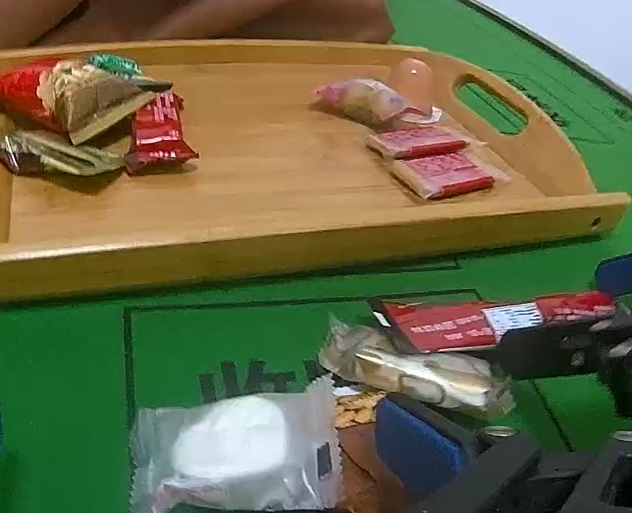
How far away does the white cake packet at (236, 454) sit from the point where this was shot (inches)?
6.0 in
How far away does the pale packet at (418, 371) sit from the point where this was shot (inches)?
7.8 in
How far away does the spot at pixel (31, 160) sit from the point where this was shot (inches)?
10.3 in
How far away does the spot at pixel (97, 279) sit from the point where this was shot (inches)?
8.5 in
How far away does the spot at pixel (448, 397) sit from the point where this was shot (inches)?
7.6 in
